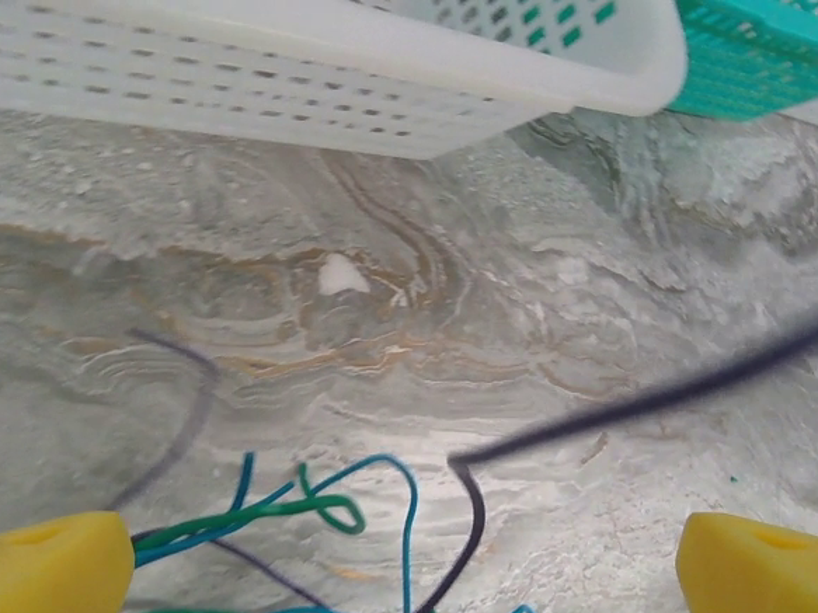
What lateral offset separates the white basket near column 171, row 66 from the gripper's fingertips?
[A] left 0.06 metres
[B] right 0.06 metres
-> A
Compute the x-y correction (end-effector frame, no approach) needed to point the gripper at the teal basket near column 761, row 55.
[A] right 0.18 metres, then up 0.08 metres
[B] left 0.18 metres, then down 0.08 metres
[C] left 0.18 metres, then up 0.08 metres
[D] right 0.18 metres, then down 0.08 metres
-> A
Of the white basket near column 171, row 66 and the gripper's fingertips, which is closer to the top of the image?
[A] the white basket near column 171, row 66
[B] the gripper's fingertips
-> A
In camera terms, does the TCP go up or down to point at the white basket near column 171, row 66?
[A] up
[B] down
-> A
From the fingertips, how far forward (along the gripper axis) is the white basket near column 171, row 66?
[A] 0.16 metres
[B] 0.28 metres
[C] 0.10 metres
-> C
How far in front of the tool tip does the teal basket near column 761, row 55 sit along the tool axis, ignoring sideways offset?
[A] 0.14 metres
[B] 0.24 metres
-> B
